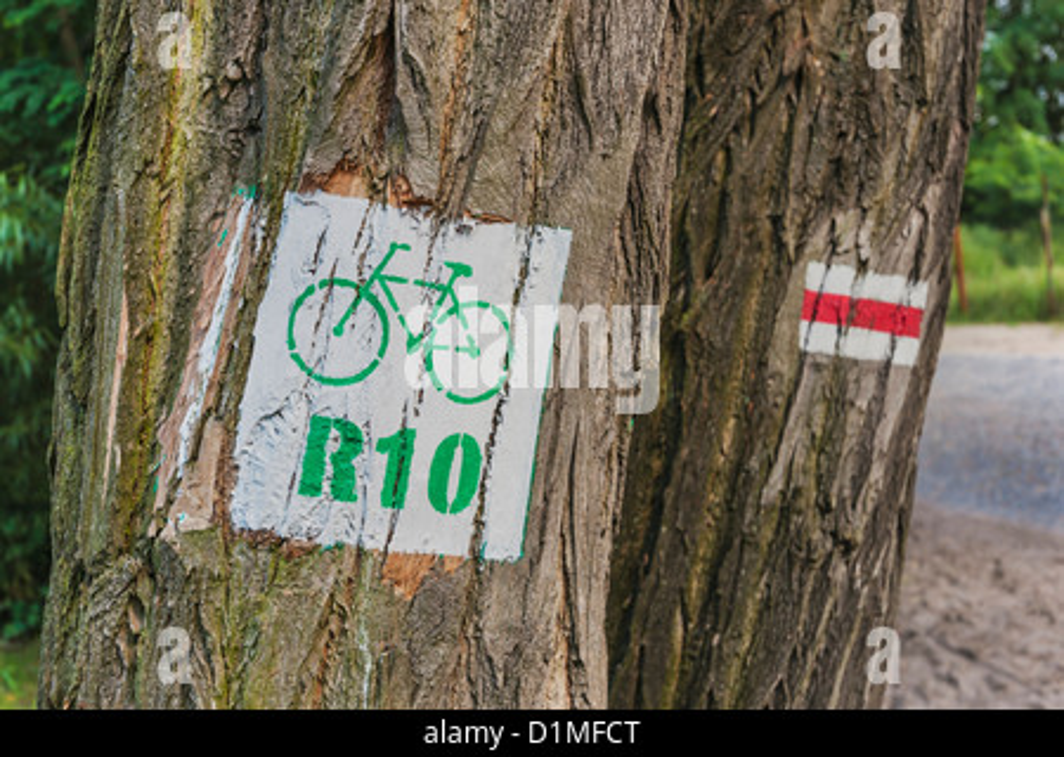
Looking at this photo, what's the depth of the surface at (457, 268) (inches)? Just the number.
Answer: 40.7
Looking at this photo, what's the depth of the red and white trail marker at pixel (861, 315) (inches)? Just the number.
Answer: 56.3
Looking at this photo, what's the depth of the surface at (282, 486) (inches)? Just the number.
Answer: 40.4
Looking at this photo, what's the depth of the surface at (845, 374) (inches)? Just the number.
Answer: 56.1
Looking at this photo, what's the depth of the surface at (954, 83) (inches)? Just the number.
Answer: 56.4
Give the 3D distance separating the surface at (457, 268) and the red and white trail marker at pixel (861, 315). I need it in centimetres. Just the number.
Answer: 54.5
